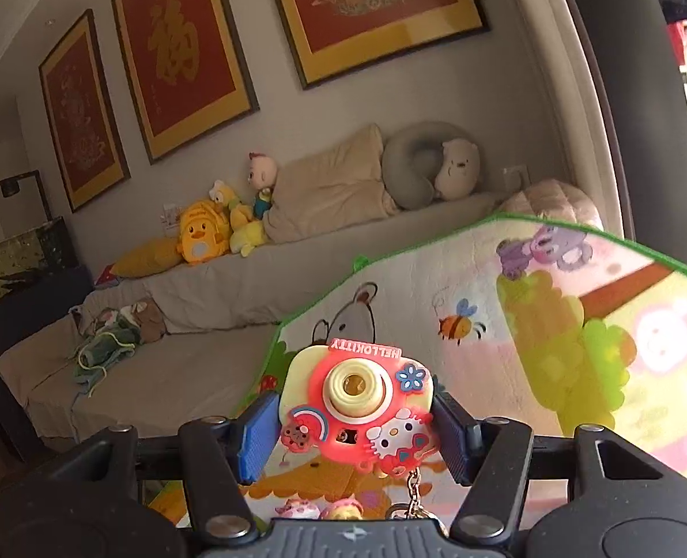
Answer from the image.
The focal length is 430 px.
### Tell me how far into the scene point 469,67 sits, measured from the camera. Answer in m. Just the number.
1.235

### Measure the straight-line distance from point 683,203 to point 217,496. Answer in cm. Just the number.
116.8

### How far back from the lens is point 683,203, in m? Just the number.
0.814

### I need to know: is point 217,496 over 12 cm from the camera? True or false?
False

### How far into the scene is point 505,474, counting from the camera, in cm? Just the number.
6.9

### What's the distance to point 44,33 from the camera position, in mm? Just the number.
1888

